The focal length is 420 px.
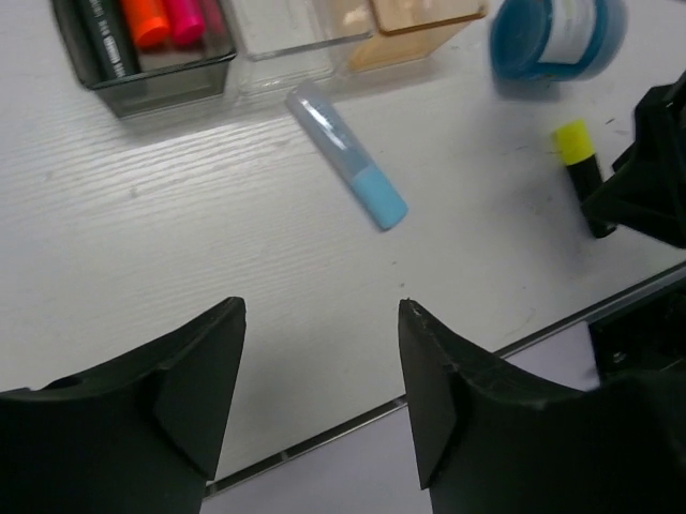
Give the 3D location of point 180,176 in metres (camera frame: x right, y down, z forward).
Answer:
(-0.102, -0.056, 0.276)

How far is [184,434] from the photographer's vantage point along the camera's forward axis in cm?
9.3

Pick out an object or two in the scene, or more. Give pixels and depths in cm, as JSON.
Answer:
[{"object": "light blue stick", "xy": [344, 153], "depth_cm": 29.6}, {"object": "dark grey bin", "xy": [161, 84], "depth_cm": 22.5}]

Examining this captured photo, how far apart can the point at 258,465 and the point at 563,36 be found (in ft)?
1.213

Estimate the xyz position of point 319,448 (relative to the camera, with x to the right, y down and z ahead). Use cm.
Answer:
(-1.1, 13.8, 30.9)

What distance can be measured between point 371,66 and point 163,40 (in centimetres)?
14.3

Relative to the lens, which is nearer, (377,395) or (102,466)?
(102,466)

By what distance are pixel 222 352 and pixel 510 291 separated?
296 mm

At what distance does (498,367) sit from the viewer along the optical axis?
0.282 feet

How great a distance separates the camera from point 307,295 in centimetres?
30.4

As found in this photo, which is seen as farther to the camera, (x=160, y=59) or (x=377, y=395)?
(x=377, y=395)

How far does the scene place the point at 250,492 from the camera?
0.294 meters

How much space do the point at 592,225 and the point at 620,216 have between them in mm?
92

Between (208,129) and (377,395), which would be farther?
(377,395)

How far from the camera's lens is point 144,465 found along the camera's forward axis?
0.242 ft

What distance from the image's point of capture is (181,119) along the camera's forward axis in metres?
0.275

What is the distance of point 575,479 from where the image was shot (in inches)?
1.81

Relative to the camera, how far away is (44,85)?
0.828 feet
